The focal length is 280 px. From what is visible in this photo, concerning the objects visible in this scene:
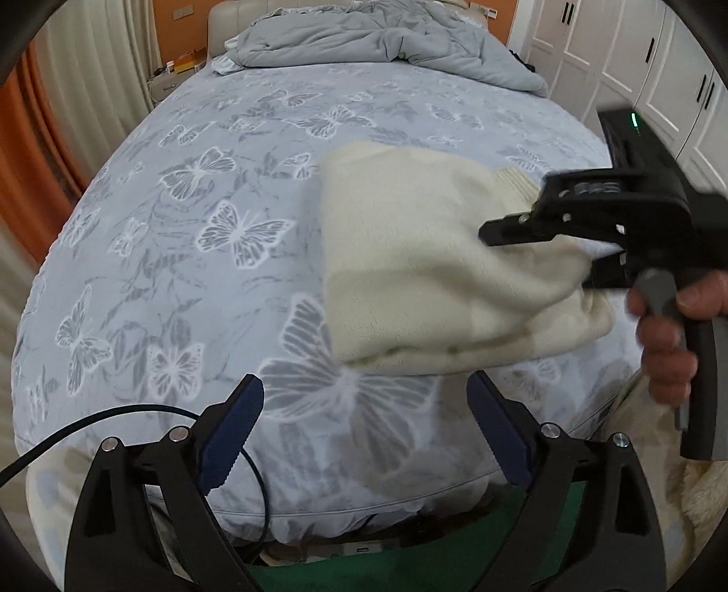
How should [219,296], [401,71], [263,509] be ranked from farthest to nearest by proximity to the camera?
[401,71] > [219,296] > [263,509]

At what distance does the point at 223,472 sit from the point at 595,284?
0.843 ft

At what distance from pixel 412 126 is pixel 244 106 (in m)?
0.39

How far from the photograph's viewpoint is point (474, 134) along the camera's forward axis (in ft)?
1.54

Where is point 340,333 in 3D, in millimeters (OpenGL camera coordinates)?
(-15, -25, -189)

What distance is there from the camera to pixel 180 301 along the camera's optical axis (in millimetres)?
237

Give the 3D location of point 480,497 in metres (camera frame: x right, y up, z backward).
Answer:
(0.102, -0.175, -0.182)

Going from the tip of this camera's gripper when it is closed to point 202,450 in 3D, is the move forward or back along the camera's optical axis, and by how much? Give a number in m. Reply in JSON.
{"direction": "back", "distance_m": 0.068}

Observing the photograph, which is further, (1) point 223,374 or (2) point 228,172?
(2) point 228,172

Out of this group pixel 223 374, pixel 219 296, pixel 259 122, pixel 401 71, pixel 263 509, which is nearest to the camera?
pixel 263 509

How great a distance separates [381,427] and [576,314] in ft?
0.74

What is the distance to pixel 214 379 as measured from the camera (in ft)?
0.67

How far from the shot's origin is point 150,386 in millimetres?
191

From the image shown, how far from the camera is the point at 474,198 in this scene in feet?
0.71

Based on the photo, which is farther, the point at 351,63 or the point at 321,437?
the point at 351,63

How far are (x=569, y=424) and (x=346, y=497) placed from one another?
8.68 inches

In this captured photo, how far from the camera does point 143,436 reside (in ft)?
0.55

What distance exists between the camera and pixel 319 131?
422 mm

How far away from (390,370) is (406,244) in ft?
0.31

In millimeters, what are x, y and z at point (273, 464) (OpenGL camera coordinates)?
(-67, -127, -176)

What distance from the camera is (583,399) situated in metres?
0.21

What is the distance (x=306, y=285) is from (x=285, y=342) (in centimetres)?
5.9

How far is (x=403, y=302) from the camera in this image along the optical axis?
184 mm

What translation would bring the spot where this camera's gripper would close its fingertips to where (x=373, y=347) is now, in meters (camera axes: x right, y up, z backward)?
(0.007, 0.000, -0.055)

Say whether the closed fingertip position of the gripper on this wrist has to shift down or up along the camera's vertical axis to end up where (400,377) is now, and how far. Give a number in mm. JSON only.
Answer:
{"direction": "down", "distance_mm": 31}

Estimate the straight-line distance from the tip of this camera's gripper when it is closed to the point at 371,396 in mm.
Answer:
90
